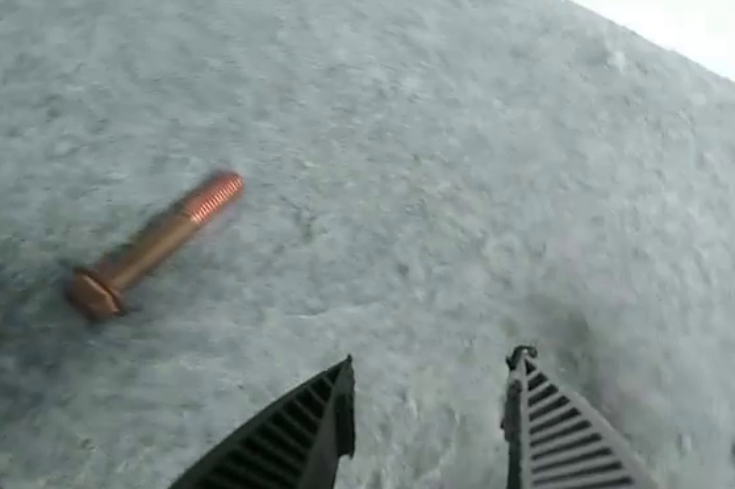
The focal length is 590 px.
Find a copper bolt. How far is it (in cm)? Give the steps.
Location: (154, 245)
Edge pixels: (75, 307), (242, 191)
Apparent size = sqrt((242 - 75)^2 + (307 - 191)^2) = 203 px
Physical size ≈ 7.3 cm
Depth = focal length * physical size / apparent size = 590 * 7.3 / 203 = 21.2 cm
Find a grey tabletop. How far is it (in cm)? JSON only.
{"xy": [522, 155], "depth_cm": 29.8}
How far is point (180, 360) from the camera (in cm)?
19.9
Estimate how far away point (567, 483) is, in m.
0.09
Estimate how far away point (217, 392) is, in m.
0.20
